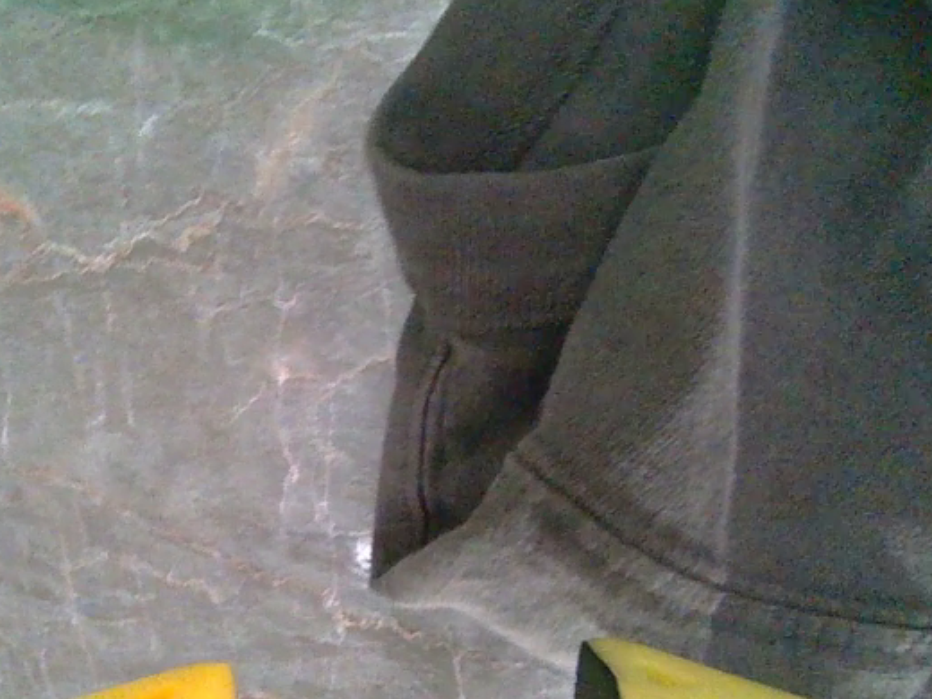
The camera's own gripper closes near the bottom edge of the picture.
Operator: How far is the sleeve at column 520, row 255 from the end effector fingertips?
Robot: Roughly 70 mm.
